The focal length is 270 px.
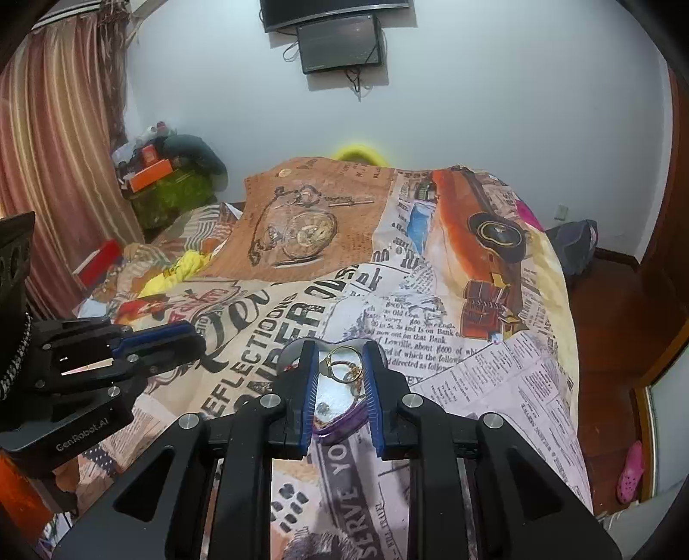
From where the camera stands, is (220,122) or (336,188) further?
(220,122)

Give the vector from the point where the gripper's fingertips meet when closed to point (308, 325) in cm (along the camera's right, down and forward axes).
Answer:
(-3.2, 1.0, 17.3)

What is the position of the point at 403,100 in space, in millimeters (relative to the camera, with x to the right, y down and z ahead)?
(328, -893, 1035)

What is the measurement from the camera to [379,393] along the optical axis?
8.4 cm

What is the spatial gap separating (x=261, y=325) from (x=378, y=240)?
0.906ft

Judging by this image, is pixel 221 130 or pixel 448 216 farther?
pixel 221 130

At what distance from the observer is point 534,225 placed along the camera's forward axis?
496 mm

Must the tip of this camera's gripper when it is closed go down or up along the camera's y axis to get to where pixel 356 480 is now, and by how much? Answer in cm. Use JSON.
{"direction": "down", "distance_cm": 11.5}

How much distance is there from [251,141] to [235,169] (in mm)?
239

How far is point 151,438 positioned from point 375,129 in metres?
1.426

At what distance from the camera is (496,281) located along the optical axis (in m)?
0.445

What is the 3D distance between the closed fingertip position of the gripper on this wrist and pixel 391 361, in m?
0.143

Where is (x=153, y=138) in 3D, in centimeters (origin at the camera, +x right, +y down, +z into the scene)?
(-110.9, -88.6, 115.5)

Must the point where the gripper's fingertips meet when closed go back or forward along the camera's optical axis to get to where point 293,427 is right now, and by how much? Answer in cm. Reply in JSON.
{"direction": "back", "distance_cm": 5.9}

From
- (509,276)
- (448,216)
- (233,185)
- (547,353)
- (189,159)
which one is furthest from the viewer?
(233,185)

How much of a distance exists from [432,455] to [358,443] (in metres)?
0.164

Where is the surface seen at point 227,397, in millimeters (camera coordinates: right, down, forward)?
(-107, 112, 232)

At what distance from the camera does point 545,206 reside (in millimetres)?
1117

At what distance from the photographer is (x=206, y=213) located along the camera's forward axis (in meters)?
1.034

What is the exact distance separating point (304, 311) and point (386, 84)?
1.242m

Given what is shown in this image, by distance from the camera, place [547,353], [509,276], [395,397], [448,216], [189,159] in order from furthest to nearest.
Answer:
1. [189,159]
2. [448,216]
3. [509,276]
4. [547,353]
5. [395,397]

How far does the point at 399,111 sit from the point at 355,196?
33.53 inches

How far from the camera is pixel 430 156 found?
1193mm

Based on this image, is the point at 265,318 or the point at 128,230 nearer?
the point at 265,318

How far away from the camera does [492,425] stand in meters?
0.061

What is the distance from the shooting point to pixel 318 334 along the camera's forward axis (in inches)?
11.58

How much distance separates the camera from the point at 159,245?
0.960 meters
